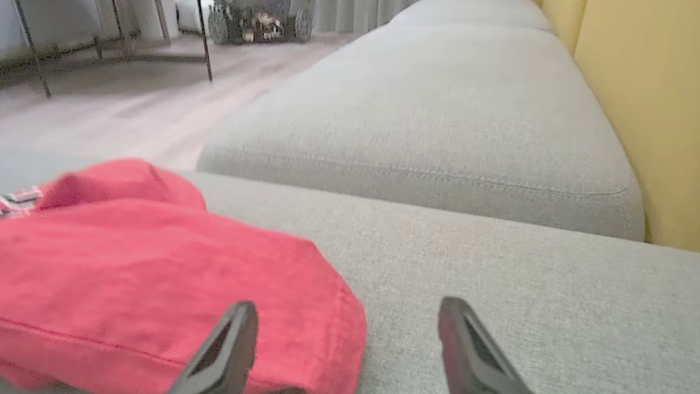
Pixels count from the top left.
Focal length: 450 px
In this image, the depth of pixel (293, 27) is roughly 325.6 centimeters.
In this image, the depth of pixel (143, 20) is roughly 318.1 centimeters.
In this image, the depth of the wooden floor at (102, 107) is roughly 192.7 centimeters.
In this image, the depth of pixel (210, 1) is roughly 327.7 centimeters.
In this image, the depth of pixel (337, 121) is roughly 60.5 centimeters.
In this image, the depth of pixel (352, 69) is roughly 83.3 centimeters.
